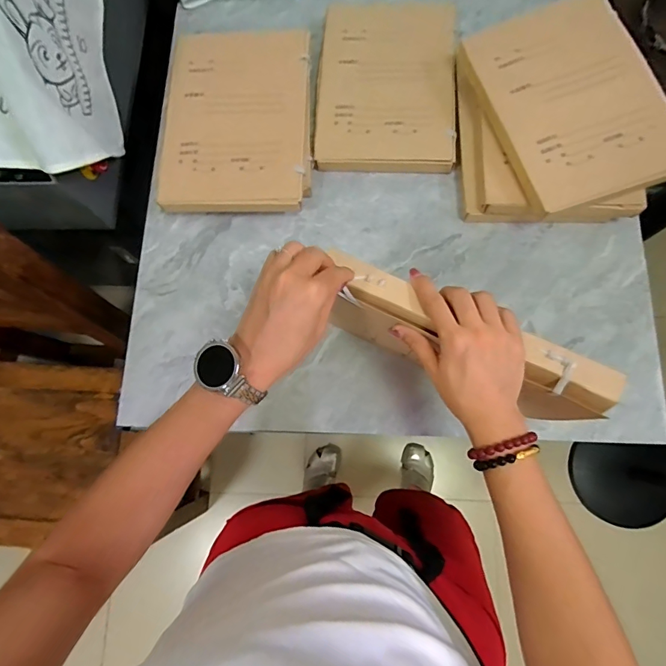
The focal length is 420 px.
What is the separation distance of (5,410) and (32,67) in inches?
32.14

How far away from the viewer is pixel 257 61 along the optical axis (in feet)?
2.27

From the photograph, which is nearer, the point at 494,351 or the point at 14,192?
the point at 494,351

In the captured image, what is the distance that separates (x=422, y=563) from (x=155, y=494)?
284 millimetres

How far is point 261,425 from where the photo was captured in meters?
0.64

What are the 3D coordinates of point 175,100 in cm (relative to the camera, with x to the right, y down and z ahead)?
(-25.8, -38.1, 69.2)

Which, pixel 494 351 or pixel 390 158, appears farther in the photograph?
pixel 390 158

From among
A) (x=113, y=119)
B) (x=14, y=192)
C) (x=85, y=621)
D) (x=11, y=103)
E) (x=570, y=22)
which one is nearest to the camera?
(x=85, y=621)

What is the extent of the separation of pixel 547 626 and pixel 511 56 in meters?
0.72

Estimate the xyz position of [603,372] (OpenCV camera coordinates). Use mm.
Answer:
(257, 37, 402)

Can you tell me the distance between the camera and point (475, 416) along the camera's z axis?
0.38 meters

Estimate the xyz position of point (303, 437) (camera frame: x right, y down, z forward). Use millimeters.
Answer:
(-96, 346, 1396)

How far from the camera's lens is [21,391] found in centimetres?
103.4

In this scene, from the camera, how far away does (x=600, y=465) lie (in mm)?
1360

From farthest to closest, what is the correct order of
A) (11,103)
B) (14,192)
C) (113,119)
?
(14,192) > (113,119) > (11,103)

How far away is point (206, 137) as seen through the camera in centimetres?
67.9

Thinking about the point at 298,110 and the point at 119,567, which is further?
the point at 298,110

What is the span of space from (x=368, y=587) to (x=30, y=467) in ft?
3.20

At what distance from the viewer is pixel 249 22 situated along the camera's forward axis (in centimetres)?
80.1

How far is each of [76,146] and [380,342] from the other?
1.734ft

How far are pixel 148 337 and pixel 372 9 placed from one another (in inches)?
26.62

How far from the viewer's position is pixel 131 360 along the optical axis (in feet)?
2.21

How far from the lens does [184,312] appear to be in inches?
26.20
